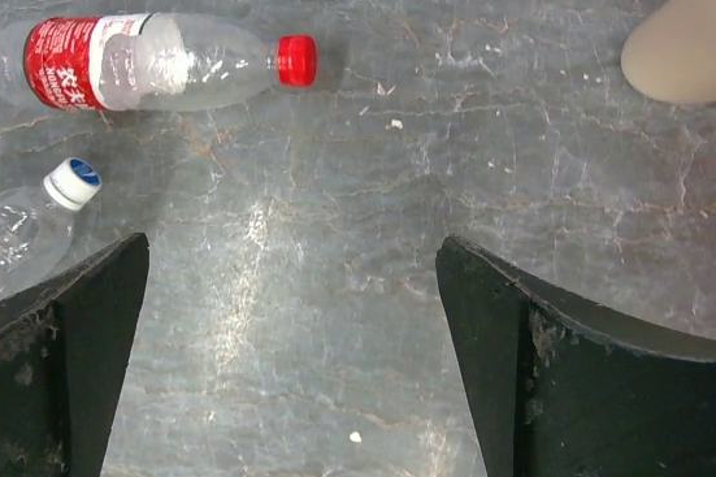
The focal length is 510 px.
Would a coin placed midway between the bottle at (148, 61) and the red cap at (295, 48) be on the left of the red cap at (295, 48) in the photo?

Yes.

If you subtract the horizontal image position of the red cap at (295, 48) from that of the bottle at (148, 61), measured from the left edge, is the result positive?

No.

